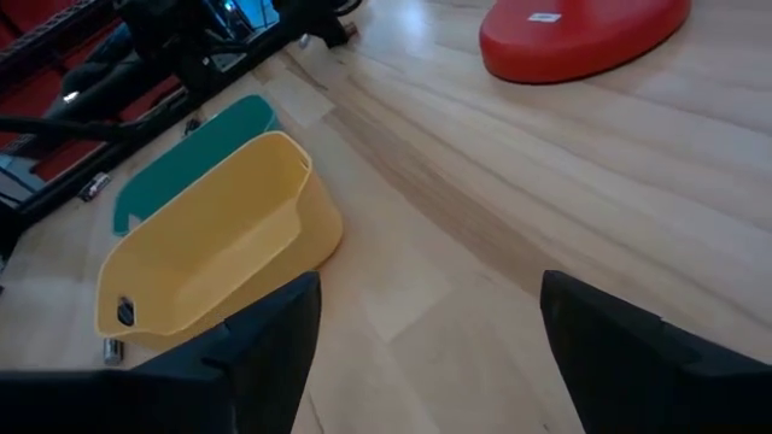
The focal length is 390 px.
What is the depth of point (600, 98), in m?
0.252
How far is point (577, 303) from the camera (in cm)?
8.5
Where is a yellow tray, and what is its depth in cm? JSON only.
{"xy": [247, 229], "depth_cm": 30.8}
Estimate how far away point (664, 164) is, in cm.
20.1
